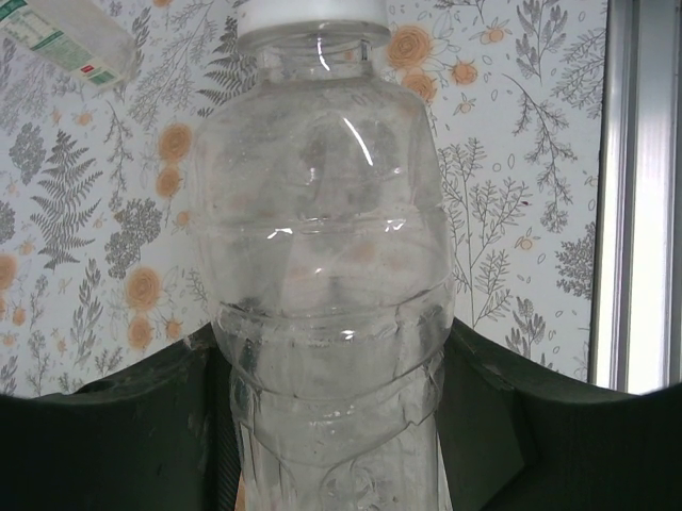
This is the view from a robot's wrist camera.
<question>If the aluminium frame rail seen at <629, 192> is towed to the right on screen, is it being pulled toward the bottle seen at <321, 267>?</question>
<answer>no</answer>
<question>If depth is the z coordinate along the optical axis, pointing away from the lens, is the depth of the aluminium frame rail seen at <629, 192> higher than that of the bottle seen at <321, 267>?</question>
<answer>yes</answer>
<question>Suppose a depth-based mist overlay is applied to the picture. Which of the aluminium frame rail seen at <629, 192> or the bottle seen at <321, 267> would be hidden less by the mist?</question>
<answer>the bottle</answer>
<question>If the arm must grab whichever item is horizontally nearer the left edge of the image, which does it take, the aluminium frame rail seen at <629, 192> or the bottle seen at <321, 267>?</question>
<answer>the bottle</answer>
